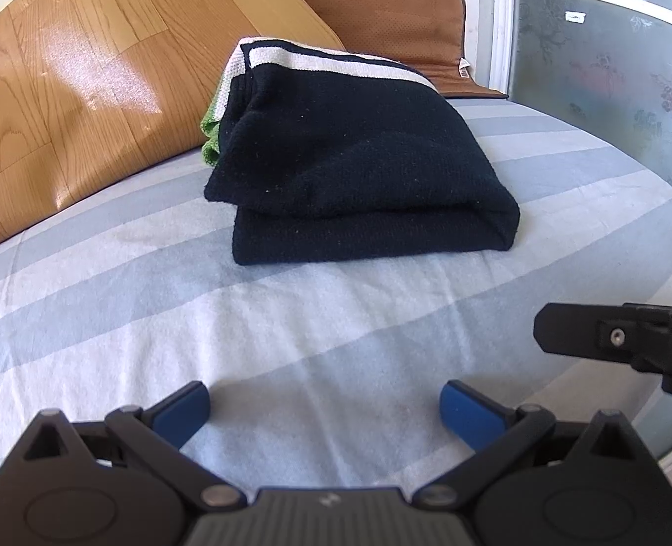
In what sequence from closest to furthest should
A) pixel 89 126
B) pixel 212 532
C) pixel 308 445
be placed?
pixel 212 532
pixel 308 445
pixel 89 126

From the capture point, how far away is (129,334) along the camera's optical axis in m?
0.17

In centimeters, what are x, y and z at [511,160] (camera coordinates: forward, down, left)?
(30.5, -10.6, -16.2)

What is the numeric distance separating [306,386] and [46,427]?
4.11 inches

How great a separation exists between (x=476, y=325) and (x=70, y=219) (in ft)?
1.06

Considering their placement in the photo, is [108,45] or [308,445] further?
[108,45]

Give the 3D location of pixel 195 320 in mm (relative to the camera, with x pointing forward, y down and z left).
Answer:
(178, 24, 71)

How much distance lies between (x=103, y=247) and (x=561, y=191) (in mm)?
361

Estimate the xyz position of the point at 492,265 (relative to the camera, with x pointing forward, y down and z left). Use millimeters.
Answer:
(203, -5, -91)

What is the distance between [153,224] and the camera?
0.24 meters

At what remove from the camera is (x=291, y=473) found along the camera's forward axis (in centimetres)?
12.1

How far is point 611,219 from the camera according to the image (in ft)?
0.78

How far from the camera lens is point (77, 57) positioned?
279 millimetres

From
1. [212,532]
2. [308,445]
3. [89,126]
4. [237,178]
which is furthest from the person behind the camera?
[89,126]

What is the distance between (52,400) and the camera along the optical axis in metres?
0.14

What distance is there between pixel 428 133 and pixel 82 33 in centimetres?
39.6

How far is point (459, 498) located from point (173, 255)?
20.9 cm

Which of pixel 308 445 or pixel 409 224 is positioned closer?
pixel 308 445

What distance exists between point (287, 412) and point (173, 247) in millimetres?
138

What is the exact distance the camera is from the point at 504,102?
450 mm

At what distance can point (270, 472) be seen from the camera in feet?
0.40

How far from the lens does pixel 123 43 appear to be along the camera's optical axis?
0.30 m

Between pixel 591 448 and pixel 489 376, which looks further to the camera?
pixel 489 376
